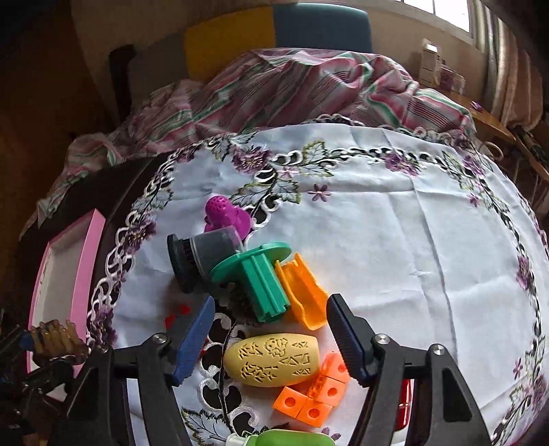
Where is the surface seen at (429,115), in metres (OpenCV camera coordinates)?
(0.338, -0.263, 0.291)

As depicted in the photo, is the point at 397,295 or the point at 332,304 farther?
the point at 397,295

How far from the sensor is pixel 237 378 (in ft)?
0.44

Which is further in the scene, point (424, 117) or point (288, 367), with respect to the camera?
point (424, 117)

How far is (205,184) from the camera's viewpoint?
29.4cm

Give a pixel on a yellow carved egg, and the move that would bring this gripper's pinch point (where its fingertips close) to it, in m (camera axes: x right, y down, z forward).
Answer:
(273, 359), offset (0.001, 0.050, 0.006)

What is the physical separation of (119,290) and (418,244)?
360 millimetres

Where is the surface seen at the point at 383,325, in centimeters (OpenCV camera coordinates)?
(10.2, 7.7, 15.9)

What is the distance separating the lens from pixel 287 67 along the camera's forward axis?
0.39 m

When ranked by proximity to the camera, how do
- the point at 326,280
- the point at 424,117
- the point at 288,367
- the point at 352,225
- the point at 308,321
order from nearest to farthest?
the point at 288,367
the point at 308,321
the point at 326,280
the point at 352,225
the point at 424,117

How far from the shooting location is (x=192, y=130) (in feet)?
1.66

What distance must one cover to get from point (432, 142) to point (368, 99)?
160 millimetres

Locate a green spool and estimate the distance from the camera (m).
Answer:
[261, 274], 0.167 m

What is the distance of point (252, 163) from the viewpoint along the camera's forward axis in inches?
12.09

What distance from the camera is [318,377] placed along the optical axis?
0.440ft

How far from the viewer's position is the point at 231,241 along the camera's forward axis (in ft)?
0.61

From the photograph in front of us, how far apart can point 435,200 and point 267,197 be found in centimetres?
23.8

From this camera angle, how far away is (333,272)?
0.643 ft

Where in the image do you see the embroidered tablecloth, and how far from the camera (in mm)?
[395,240], 204 mm

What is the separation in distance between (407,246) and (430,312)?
0.08 meters
